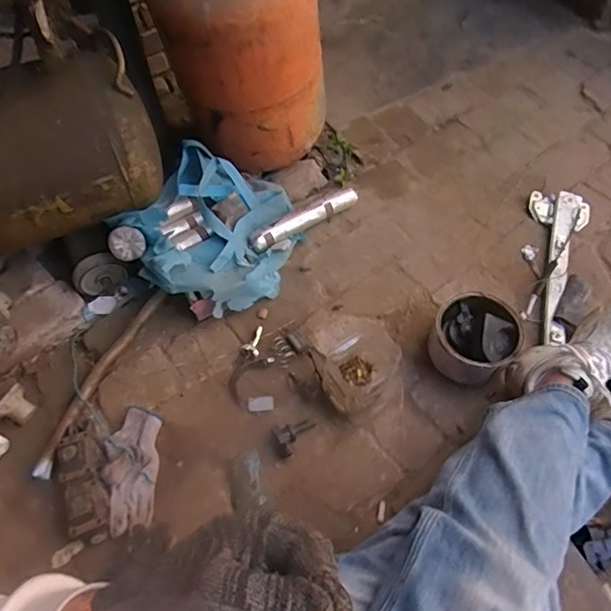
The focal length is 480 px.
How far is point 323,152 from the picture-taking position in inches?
46.91

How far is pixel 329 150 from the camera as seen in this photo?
1197 mm

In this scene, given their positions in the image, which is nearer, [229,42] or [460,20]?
[229,42]

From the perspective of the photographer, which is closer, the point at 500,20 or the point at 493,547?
the point at 493,547

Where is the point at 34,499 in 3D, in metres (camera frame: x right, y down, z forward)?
(-0.462, 0.330, 0.814)

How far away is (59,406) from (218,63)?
0.694m

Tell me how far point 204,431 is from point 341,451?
0.829 feet

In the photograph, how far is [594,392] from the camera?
28.08 inches

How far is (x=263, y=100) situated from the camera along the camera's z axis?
0.922 meters

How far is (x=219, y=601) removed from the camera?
0.230 m

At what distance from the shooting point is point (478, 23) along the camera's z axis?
1.399 metres

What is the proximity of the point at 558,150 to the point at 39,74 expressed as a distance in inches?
43.38

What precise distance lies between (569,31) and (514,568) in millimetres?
1465

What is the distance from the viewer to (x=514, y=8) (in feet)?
4.658

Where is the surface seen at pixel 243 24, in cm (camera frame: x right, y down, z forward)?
(-10.3, -46.3, 78.8)

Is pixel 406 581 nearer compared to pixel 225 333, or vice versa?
pixel 406 581

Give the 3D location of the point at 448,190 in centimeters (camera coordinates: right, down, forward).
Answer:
(33.3, -26.8, 111.5)

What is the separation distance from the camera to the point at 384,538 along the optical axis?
0.623m

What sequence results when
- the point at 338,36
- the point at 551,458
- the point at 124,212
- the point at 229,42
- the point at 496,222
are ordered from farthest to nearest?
the point at 338,36
the point at 496,222
the point at 124,212
the point at 229,42
the point at 551,458

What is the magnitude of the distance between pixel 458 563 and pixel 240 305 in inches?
23.66

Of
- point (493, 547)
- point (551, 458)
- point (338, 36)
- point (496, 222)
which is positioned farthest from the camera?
point (338, 36)

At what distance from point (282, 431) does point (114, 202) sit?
0.516 m

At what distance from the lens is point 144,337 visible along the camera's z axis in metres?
0.950
